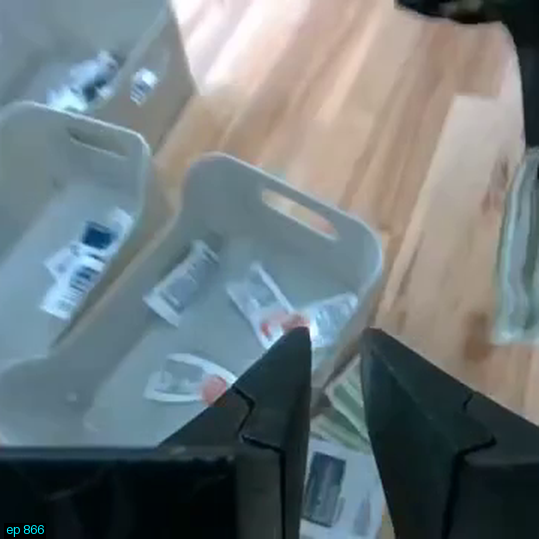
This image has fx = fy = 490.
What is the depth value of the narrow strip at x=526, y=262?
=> That's 21.2 centimetres.
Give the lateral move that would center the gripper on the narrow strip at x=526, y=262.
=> From here, 9.4 centimetres to the right.
